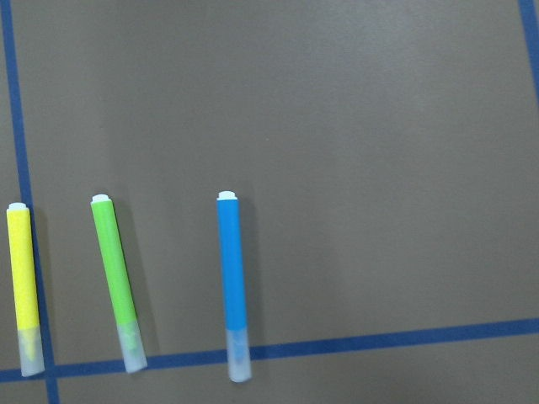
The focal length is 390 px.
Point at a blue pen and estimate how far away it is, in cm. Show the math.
Position in the image: (227, 201)
Endpoints: (226, 191), (240, 381)
Span in pixels = √((240 − 226)² + (381 − 191)²) = 191 px
True span ≈ 13.0 cm
Depth = focal length × true span ÷ span in pixels = 390 × 13.0 ÷ 191 = 26.5 cm
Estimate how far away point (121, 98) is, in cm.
28.8
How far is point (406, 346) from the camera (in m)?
0.252
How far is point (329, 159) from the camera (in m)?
0.264
